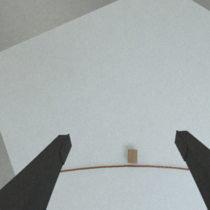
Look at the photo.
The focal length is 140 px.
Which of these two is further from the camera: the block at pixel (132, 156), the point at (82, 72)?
point at (82, 72)

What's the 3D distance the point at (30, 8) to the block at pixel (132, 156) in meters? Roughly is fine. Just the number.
2.59

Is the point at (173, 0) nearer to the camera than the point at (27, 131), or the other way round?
point at (27, 131)

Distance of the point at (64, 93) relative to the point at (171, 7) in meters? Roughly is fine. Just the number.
0.50

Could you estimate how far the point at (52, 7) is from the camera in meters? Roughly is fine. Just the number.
2.04

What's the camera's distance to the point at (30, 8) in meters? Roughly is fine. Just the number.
2.07

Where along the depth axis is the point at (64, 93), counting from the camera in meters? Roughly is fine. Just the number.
0.38

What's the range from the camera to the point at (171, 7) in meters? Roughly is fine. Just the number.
0.48

